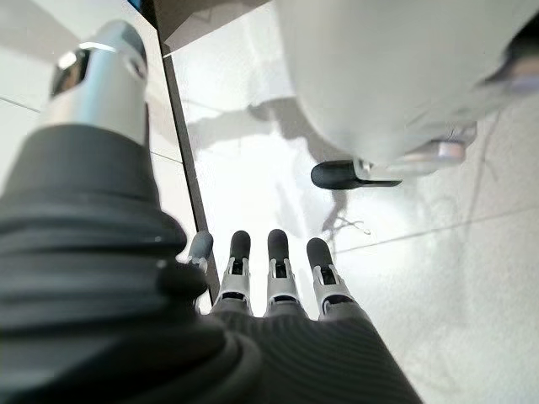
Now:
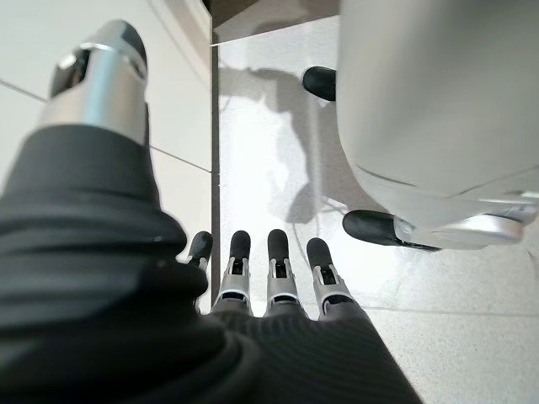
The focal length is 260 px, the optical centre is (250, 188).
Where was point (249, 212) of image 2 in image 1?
[230, 193]
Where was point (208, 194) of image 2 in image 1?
[186, 183]
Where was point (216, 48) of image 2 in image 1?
[168, 58]
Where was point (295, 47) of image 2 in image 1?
[238, 39]
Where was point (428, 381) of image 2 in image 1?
[427, 303]
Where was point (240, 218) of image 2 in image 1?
[223, 201]
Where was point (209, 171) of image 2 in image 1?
[180, 162]
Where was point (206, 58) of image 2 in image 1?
[159, 65]
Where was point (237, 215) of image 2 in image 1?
[220, 199]
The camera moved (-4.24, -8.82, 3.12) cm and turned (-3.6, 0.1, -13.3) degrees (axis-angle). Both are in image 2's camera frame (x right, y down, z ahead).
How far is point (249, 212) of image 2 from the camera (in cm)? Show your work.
Same point in image 1: (230, 193)
Lens distortion: small
Without the rotation = (230, 193) rotated by (3.6, -0.1, 13.3) degrees = (231, 172)
Disparity in y = 172 - 212 = -40 px
Pixels from centre = 172 - 188 = -16 px
Depth = (focal length * move down - pixels from centre * move ahead) / disparity = (260 * (-8.82) - (-16) * 3.12) / (-40) = (-2293.2 - (-49.92)) / (-40) = -2243.28 / (-40) = 56.1 cm
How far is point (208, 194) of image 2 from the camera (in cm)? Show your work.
Same point in image 1: (186, 183)
Lens distortion: small
Without the rotation = (186, 183) rotated by (3.6, -0.1, 13.3) degrees = (190, 152)
Disparity in y = 152 - 194 = -42 px
Pixels from centre = 152 - 188 = -36 px
Depth = (focal length * move down - pixels from centre * move ahead) / disparity = (260 * (-8.82) - (-36) * 3.12) / (-42) = (-2293.2 - (-112.32)) / (-42) = -2180.88 / (-42) = 51.9 cm
